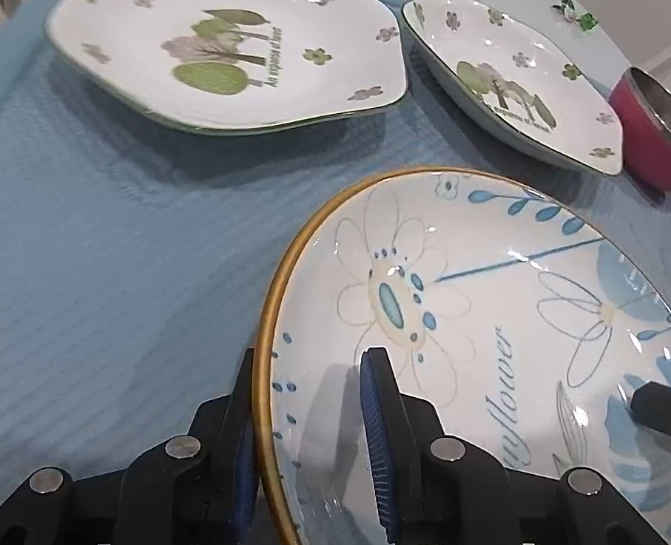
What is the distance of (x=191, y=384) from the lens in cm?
14.3

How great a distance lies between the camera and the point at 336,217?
13.5 cm

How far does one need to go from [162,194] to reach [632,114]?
1.136ft

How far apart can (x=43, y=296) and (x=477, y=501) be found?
5.79 inches

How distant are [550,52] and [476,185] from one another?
25.2 cm

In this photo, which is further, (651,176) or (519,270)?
(651,176)

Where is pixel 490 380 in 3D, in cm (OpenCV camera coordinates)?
(5.6, 4.0, 15.6)

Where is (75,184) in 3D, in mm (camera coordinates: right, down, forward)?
(-106, -35, 161)

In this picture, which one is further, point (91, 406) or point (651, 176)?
point (651, 176)

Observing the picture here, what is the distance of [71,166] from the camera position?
6.46 inches

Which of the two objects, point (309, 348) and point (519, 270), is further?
point (519, 270)

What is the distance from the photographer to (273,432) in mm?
93

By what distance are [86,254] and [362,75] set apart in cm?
16.5

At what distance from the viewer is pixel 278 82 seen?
0.730 ft

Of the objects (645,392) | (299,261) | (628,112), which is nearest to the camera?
(299,261)

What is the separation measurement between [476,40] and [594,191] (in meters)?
0.153

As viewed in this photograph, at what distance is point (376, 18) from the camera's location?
244 millimetres

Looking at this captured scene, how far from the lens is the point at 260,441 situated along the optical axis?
91 mm

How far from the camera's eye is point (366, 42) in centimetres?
24.1

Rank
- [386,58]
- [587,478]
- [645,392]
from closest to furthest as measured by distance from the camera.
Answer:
1. [587,478]
2. [645,392]
3. [386,58]

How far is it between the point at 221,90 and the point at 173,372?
13.9 centimetres

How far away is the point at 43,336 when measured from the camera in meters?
0.131

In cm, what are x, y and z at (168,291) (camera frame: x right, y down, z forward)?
(-6.0, 0.7, 15.6)
